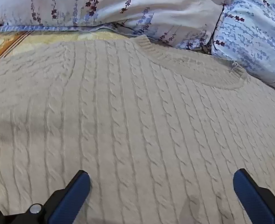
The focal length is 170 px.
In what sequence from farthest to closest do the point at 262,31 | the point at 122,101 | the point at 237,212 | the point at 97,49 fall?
1. the point at 262,31
2. the point at 97,49
3. the point at 122,101
4. the point at 237,212

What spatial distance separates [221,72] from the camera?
0.912 feet

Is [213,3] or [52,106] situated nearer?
[52,106]

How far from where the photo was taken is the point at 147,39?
259mm

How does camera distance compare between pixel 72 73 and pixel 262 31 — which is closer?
pixel 72 73

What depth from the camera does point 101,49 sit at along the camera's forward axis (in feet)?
0.723

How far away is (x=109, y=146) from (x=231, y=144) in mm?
133

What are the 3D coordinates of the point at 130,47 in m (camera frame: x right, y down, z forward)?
(-0.012, -0.095, 0.242)

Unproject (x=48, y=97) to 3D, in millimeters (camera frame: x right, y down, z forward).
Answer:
(-82, -14, 143)

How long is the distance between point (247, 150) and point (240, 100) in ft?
0.334

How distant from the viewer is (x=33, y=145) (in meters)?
0.115

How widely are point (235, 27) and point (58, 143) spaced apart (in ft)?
1.104

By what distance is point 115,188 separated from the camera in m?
0.117

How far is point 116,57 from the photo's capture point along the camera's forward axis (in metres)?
0.219

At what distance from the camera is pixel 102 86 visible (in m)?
0.178

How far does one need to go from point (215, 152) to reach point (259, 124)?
0.388 feet

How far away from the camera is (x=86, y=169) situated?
0.121 metres

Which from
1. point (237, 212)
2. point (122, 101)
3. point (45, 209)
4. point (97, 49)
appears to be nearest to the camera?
point (45, 209)

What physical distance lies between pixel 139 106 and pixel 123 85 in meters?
0.032

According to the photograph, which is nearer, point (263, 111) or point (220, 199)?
point (220, 199)

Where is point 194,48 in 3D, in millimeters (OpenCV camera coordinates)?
(104, -121, 297)

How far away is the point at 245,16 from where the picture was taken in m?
0.248

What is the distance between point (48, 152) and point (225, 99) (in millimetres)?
228
